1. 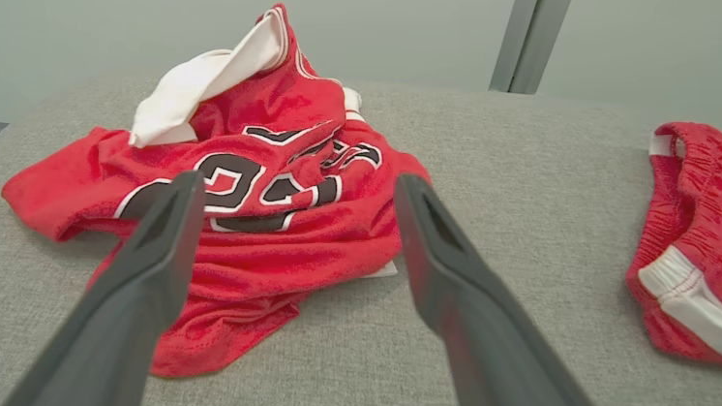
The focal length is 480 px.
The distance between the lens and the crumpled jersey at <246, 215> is 21.7 cm.
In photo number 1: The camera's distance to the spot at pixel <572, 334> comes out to 24.5 cm.
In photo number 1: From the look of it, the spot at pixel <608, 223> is 31.2 cm from the camera.
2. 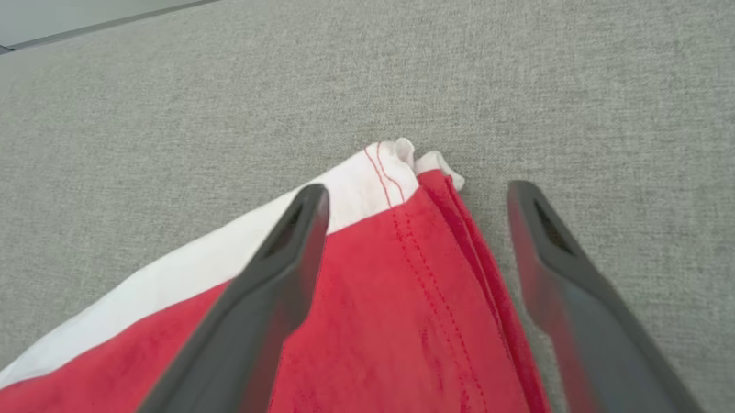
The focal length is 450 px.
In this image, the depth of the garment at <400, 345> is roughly 14.7 cm.
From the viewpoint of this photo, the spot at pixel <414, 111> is 18.7 cm away.
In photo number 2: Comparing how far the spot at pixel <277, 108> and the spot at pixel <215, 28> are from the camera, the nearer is the spot at pixel <277, 108>.
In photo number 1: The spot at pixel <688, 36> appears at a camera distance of 74.0 cm.
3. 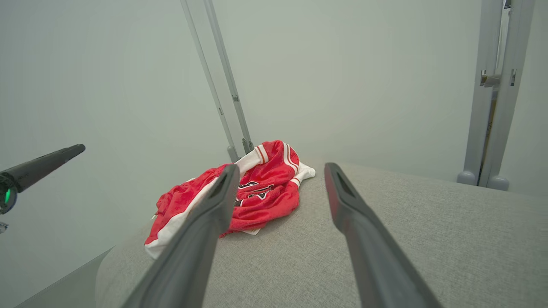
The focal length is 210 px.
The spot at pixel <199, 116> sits 107.9 cm from the camera.
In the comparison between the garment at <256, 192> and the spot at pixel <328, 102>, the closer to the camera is the garment at <256, 192>.
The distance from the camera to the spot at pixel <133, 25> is 83.4 cm.
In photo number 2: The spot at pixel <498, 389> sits 13.3 cm from the camera.
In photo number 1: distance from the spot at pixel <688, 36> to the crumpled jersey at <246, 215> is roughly 78.4 cm
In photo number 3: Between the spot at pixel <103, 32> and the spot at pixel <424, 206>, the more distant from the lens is the spot at pixel <103, 32>.
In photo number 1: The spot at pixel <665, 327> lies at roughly 24.3 cm from the camera.
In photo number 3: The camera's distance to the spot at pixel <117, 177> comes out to 88.0 cm.
